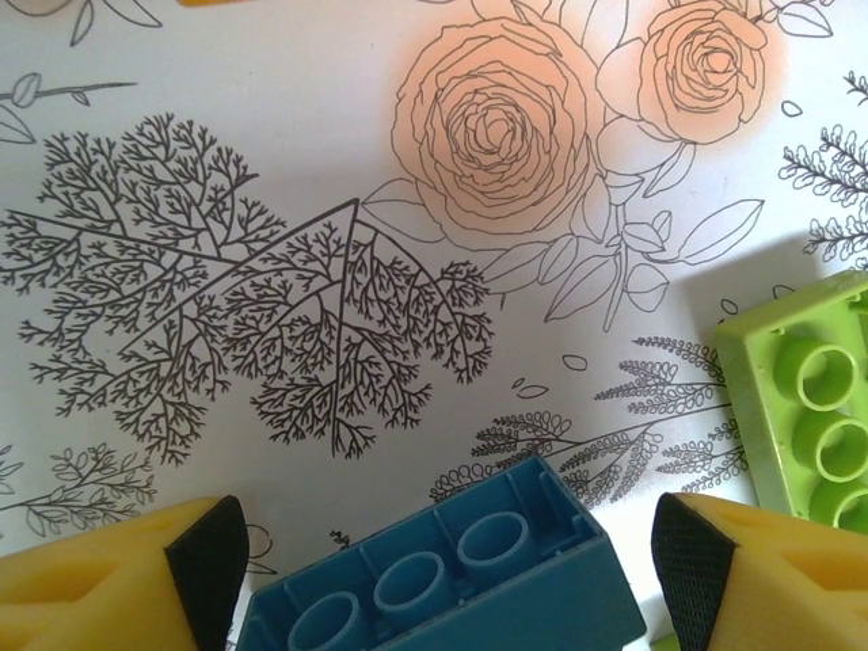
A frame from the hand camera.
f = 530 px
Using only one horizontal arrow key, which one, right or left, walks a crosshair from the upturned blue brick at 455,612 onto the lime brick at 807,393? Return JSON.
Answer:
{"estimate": "right"}
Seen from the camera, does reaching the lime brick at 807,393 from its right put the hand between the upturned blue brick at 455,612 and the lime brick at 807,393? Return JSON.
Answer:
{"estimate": "no"}
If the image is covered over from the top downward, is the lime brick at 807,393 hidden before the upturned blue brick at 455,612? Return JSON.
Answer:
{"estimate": "yes"}
